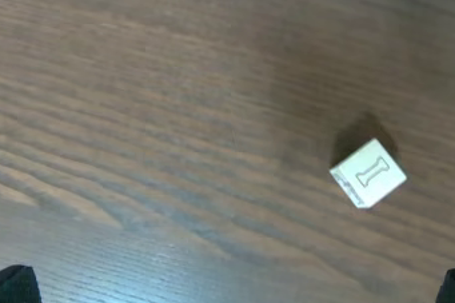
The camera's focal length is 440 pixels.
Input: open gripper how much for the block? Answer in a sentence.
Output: Edge to edge, the block spans 1.3 in.
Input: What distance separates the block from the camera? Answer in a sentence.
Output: The block sits 10.1 in from the camera.
